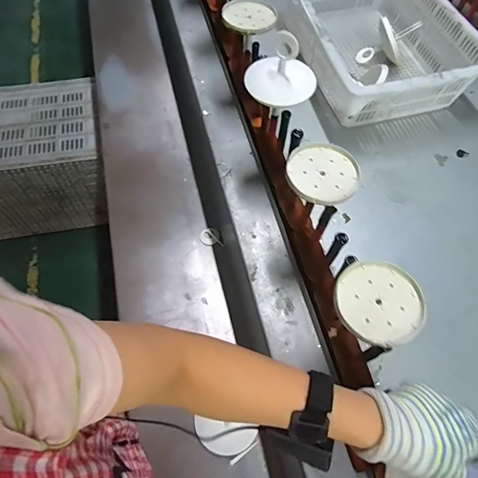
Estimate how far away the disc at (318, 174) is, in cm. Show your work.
Endpoints: (285, 174), (360, 174)
True span ≈ 11.6 cm
Apparent span = 360 - 285 = 75 px
Focal length ≈ 370 px
Distance = focal length × true span / apparent span = 370 × 11.6 / 75 = 57.2 cm
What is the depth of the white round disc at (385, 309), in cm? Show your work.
Endpoints: (334, 304), (425, 304)
True span ≈ 11.7 cm
Apparent span = 425 - 334 = 91 px
Distance = focal length × true span / apparent span = 370 × 11.7 / 91 = 47.6 cm
